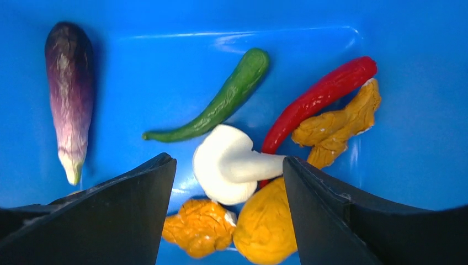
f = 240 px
Taken left-right from the claw, the green chilli near (220, 105) is located 0.009 m to the left.
Between the red chilli near (320, 95) and the purple eggplant, my fingertips are closest to the red chilli.
Measured along the approach axis, the fingertips are short of the white mushroom by 0.046 m.
